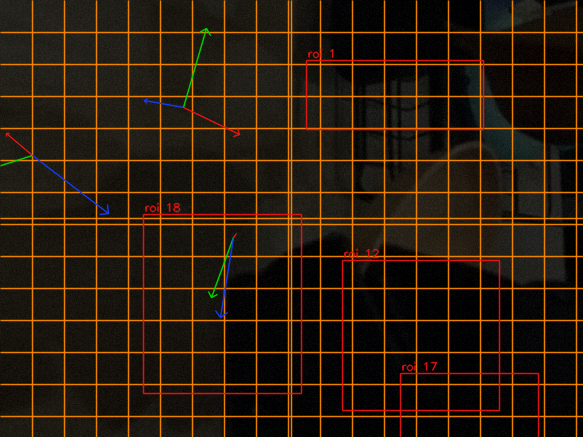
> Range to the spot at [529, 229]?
88.9 cm
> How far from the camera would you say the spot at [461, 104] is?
69.9 cm
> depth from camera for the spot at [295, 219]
47.9 cm
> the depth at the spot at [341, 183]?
53.1 cm
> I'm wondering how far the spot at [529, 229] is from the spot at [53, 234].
72.9 cm
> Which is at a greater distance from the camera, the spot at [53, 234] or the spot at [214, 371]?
the spot at [214, 371]
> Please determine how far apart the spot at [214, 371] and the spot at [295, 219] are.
13.6 cm
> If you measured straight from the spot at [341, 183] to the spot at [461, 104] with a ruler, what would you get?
24.1 cm
